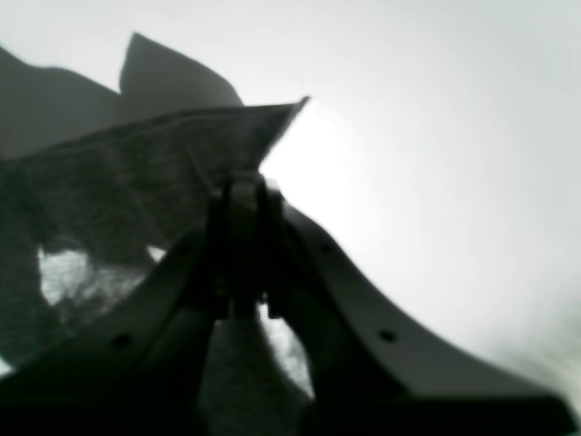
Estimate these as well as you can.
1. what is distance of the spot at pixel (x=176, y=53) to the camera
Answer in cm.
Around 15.9cm.
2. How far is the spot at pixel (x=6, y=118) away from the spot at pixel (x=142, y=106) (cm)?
About 6.2cm.
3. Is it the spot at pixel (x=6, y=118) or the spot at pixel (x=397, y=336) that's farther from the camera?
The spot at pixel (x=6, y=118), I'd say.
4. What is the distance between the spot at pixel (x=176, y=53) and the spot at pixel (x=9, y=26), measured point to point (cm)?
I'd say 7.8cm.
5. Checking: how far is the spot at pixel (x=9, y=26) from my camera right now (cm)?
I'd estimate 14.2cm.
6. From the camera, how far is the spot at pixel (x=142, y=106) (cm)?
15.3cm or so.
